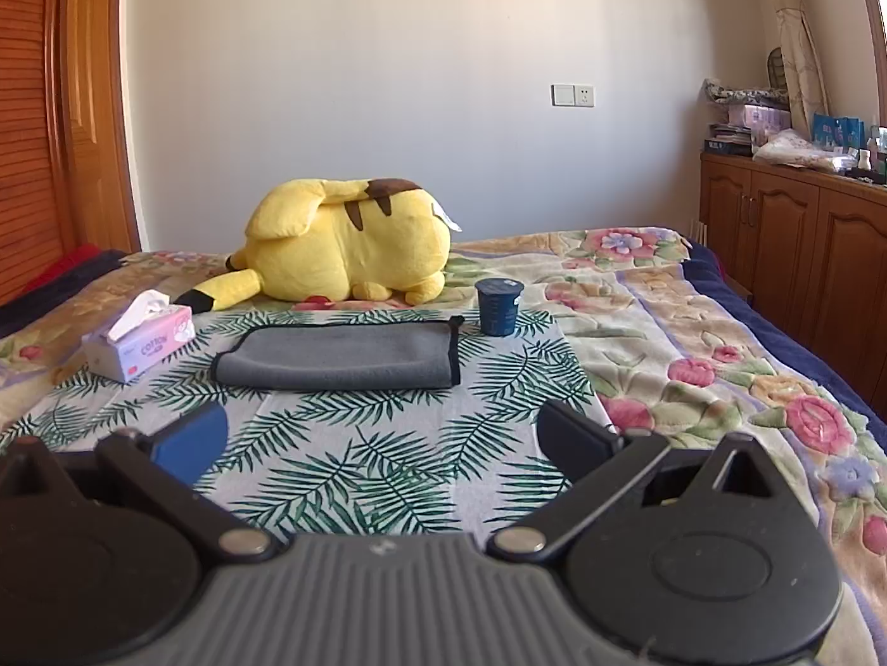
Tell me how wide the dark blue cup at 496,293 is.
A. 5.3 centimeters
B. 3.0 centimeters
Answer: A
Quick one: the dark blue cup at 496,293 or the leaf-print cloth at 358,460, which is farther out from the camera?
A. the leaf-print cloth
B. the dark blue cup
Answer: B
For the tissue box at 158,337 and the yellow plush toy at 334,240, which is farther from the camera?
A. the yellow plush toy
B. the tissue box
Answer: A
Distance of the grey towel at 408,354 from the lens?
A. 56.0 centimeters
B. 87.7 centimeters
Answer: A
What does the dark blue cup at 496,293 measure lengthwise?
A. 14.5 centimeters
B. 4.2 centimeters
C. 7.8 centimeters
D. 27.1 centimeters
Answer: C
